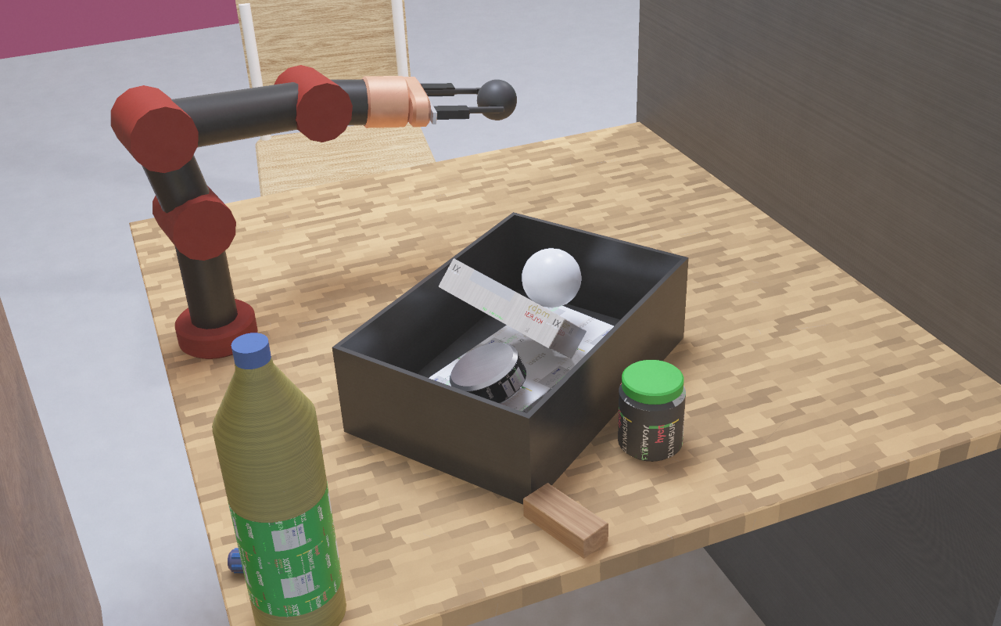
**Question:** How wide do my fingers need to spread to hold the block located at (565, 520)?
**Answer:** Approx. 4.2 cm.

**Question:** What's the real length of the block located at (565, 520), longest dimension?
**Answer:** Approx. 9.2 cm.

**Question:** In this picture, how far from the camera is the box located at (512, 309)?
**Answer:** Approx. 127.8 cm.

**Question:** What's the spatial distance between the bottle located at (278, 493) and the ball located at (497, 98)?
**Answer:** Approx. 76.6 cm.

